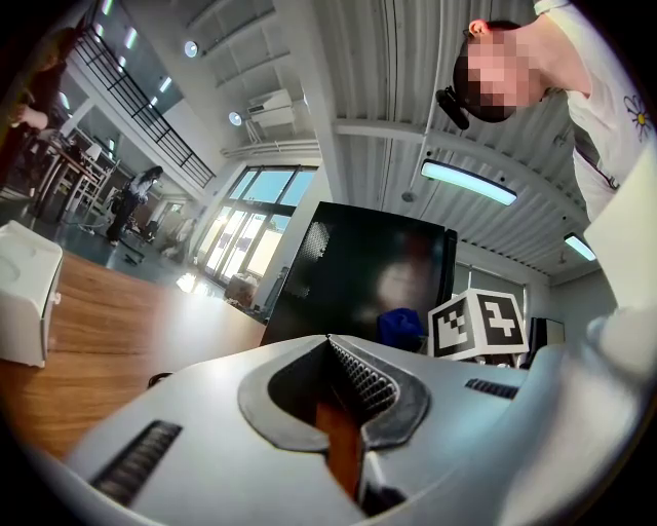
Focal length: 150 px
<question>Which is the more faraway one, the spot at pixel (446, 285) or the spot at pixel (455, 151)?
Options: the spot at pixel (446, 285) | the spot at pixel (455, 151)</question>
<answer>the spot at pixel (455, 151)</answer>
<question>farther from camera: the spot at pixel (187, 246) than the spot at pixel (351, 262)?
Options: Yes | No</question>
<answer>Yes</answer>
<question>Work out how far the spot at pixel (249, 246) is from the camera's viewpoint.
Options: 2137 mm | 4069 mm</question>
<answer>4069 mm</answer>
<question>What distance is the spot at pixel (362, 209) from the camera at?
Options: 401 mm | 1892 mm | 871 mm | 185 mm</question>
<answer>401 mm</answer>
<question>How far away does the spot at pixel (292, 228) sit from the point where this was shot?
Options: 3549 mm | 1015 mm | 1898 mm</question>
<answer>3549 mm</answer>
